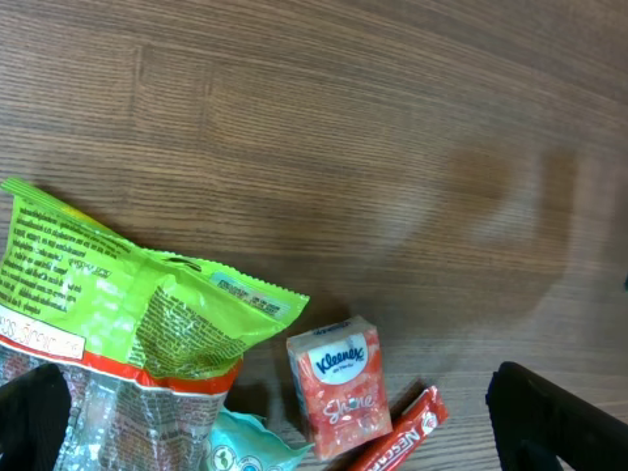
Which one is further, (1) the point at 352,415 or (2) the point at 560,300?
(2) the point at 560,300

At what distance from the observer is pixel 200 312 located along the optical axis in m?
0.195

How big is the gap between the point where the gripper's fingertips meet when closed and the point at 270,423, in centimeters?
19.0

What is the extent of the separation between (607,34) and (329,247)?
0.985 ft

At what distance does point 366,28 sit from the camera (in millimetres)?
263

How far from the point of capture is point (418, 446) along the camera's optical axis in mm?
305

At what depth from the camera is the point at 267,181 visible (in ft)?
0.806

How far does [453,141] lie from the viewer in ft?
0.994

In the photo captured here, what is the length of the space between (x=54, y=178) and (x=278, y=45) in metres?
0.140

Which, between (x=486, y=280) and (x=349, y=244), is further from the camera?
(x=486, y=280)

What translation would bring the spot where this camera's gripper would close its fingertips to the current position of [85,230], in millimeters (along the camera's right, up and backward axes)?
(-95, 36, -89)

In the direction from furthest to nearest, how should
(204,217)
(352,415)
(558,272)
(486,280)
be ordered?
(558,272)
(486,280)
(352,415)
(204,217)

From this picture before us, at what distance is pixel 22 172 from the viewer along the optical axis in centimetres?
19.1

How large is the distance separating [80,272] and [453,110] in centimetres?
25.4

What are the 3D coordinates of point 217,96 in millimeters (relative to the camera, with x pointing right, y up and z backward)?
(-53, 76, -228)

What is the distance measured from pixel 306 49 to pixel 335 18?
0.027 meters

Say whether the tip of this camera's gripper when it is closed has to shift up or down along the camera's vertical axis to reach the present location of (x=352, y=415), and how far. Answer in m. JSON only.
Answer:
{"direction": "down", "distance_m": 0.073}

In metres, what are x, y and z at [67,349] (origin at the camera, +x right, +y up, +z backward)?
(-0.106, -0.049, -0.174)

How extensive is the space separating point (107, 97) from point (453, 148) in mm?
223

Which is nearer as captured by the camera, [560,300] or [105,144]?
[105,144]

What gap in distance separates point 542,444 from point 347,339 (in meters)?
0.171

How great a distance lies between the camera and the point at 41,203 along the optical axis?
0.179 meters

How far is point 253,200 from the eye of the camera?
0.243m

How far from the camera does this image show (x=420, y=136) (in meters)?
0.290

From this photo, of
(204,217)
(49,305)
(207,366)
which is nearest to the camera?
(49,305)

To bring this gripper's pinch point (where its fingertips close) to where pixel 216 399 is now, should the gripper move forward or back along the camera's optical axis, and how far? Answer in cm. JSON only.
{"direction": "forward", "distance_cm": 10.9}

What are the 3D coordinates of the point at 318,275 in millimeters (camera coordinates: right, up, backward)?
(2, -25, -268)
